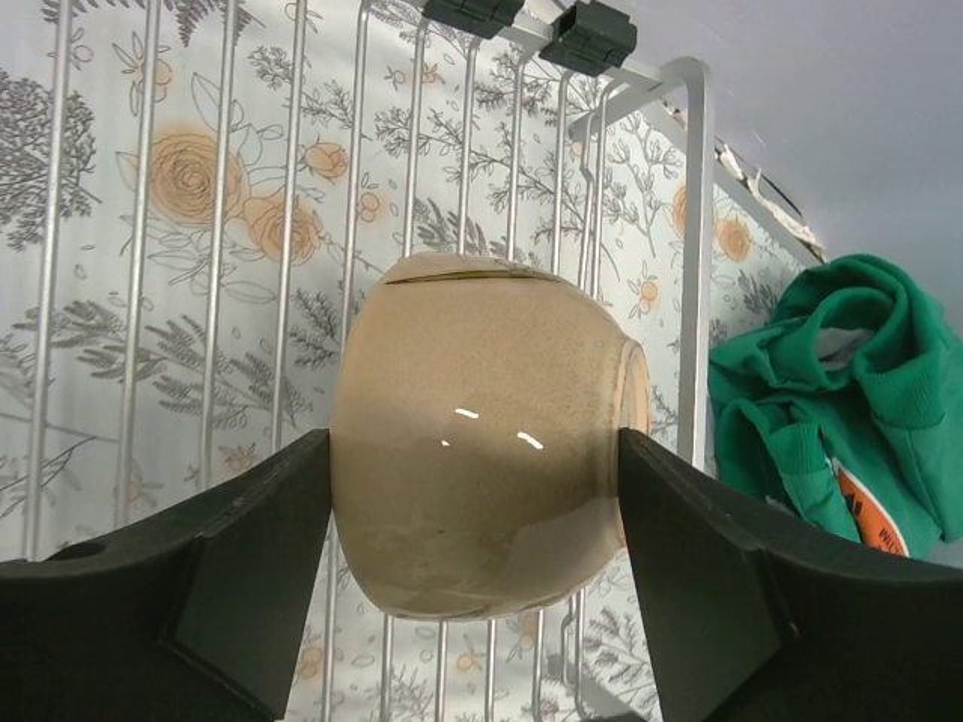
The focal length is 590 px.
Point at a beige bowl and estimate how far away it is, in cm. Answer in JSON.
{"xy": [489, 384], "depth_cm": 13.8}
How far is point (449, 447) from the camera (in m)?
0.135
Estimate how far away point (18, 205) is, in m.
0.211
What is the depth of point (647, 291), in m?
0.357
